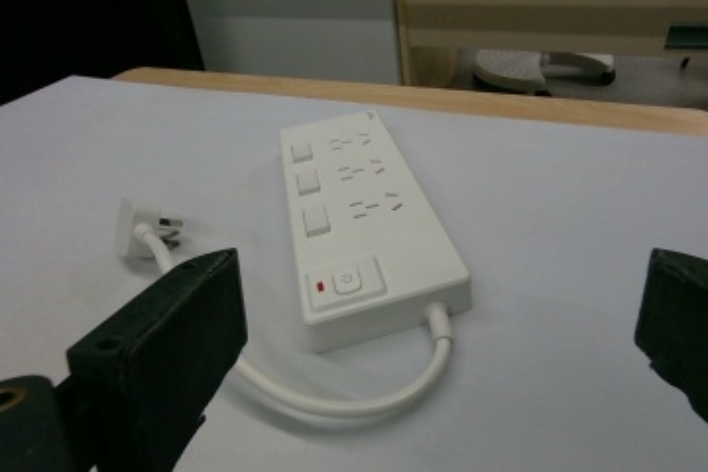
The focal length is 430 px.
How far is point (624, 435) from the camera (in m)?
0.173
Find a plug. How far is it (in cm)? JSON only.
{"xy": [138, 219], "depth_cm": 26.5}
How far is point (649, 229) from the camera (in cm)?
26.2
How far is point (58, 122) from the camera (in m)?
0.481
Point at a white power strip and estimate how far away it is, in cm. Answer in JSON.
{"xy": [378, 262], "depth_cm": 22.8}
